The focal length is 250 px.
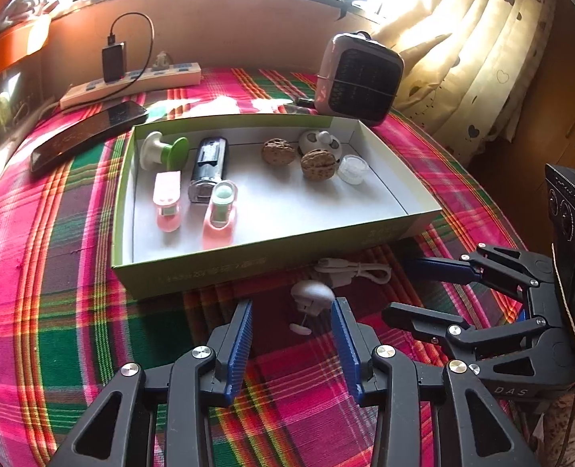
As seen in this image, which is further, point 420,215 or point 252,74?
point 252,74

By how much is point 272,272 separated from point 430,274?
11.9 cm

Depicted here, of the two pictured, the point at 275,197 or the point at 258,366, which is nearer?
the point at 258,366

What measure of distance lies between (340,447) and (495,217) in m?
0.40

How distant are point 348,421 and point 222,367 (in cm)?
8.7

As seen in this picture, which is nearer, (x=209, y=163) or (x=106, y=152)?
(x=209, y=163)

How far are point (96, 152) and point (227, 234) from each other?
0.19 metres

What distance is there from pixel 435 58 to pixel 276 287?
717mm

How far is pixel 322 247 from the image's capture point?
0.497ft

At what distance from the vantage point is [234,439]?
0.09 m

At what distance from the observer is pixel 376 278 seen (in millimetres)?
164

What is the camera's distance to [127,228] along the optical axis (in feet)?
0.43

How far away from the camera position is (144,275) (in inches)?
4.15

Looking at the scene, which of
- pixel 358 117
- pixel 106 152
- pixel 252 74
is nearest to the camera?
pixel 106 152

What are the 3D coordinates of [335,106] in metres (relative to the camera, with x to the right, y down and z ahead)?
(0.064, -0.175, 0.300)

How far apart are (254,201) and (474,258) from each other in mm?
176

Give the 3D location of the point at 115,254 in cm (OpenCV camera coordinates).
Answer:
(-8.3, 0.9, 9.7)

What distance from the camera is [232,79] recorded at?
0.38 meters

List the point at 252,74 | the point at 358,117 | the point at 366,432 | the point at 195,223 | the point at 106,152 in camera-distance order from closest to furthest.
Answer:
the point at 366,432, the point at 195,223, the point at 106,152, the point at 358,117, the point at 252,74

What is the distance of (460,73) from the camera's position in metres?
0.48

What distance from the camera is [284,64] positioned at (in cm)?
48.3

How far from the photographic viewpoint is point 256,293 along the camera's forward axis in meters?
0.14

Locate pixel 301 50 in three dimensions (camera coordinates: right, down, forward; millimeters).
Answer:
(31, -433, 464)
